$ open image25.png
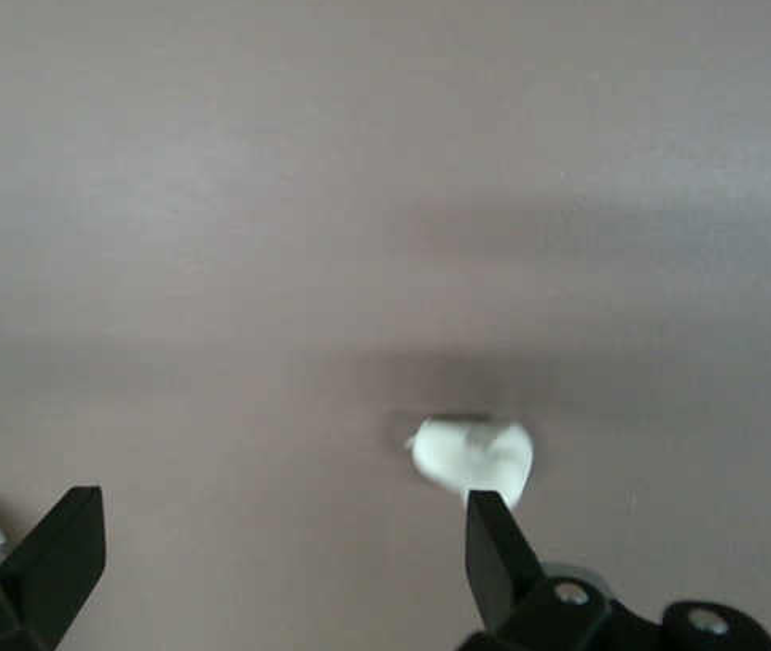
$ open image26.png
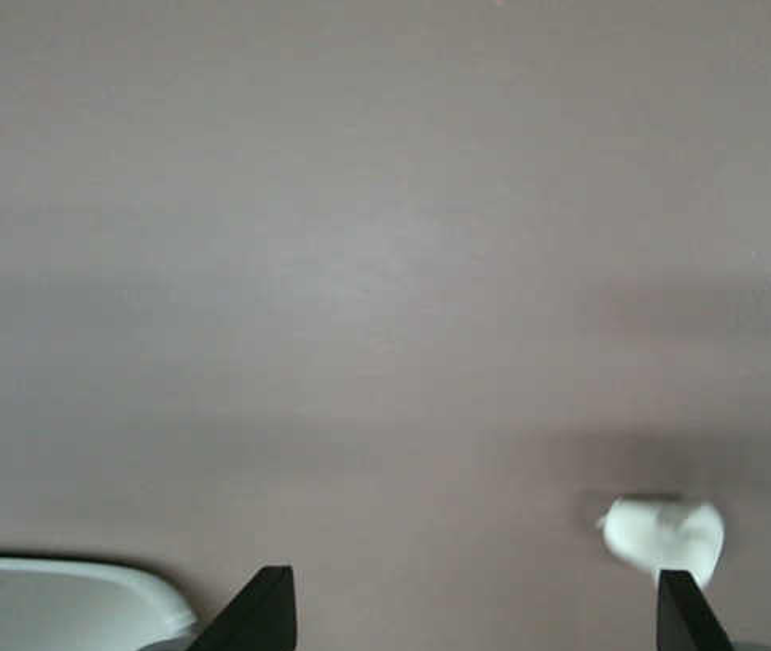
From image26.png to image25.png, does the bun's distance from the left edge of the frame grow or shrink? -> Shrink.
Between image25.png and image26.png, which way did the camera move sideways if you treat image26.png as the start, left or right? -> Right.
